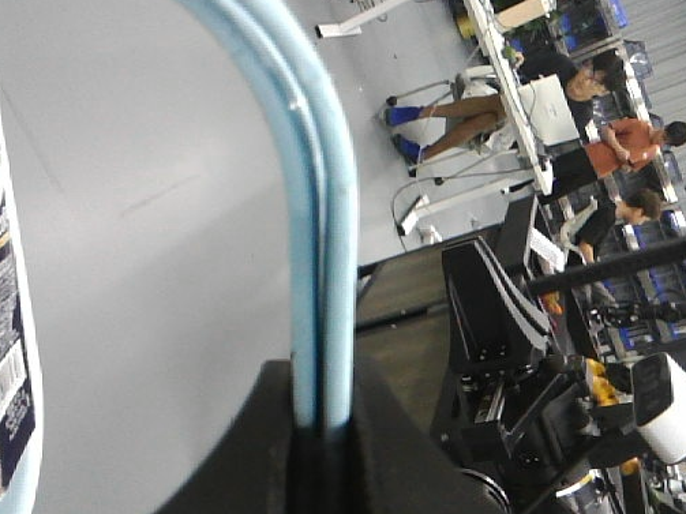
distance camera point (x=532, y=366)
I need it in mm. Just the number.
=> 385
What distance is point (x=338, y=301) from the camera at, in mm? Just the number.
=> 97
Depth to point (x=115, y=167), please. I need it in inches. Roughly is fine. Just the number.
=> 61
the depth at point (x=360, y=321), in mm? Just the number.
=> 2097
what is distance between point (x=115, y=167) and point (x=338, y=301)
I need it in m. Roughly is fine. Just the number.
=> 1.57
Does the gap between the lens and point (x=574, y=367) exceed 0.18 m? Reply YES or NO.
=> YES
